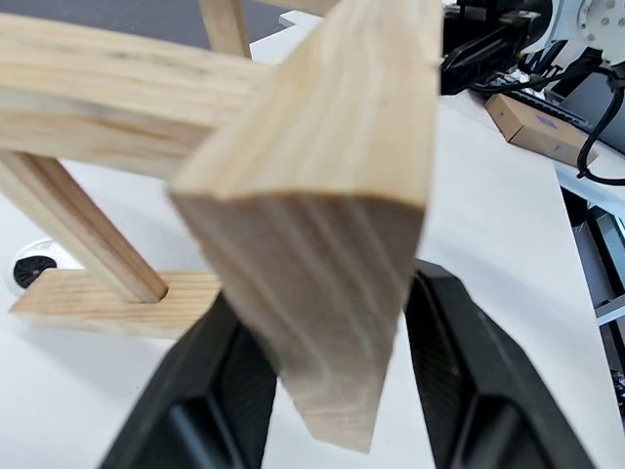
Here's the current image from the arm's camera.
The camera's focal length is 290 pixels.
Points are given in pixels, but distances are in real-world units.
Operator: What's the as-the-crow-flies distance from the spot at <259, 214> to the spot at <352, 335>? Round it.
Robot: About 3 cm.
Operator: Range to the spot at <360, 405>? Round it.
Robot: About 9 cm.
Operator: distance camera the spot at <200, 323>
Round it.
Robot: About 6 cm.
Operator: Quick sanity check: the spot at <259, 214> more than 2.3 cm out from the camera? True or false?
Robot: True.
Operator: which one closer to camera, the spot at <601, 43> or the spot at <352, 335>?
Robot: The spot at <352, 335>.
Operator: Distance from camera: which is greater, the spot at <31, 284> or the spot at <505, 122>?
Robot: The spot at <505, 122>.
